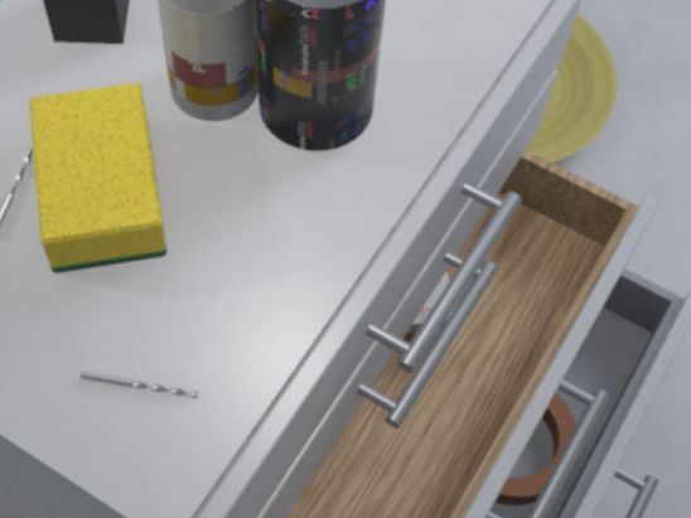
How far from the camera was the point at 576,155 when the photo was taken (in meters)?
1.101

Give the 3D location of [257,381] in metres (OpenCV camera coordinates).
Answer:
(-0.046, 0.064, 0.577)

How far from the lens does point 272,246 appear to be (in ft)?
2.027

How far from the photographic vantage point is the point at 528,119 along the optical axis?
31.79 inches

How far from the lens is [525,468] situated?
926 mm

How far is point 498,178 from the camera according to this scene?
81.9 cm

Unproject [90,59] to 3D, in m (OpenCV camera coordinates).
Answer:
(-0.158, -0.123, 0.677)

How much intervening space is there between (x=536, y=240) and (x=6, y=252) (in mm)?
477

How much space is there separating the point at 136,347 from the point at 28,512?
0.672 ft

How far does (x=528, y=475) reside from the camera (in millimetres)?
923

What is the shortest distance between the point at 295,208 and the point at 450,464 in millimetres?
292

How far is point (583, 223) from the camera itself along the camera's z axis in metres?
0.926

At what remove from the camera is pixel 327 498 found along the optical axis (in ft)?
2.672

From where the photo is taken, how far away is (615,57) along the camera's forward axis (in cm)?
116.7

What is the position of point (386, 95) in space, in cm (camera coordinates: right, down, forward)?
(2.5, -10.0, 67.5)

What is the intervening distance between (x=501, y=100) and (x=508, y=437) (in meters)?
0.243
